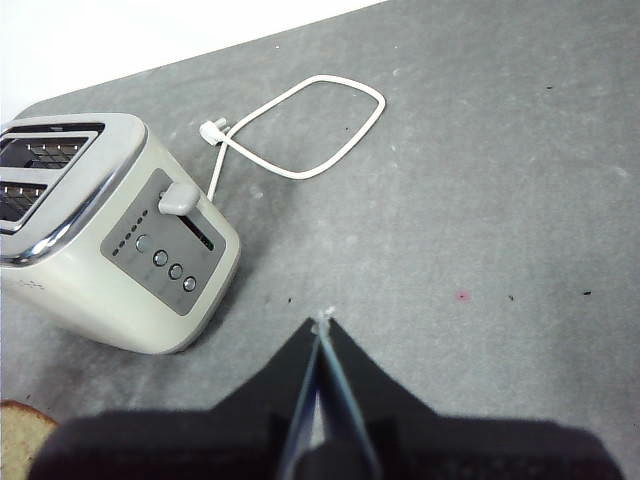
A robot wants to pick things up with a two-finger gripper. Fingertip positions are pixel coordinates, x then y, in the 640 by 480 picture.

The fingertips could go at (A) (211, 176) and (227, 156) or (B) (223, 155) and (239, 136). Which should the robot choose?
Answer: B

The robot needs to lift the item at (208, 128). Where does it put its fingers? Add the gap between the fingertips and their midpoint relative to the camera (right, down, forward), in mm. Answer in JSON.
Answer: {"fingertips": [[240, 164], [255, 149]], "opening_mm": 29, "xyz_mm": [-103, -106, 584]}

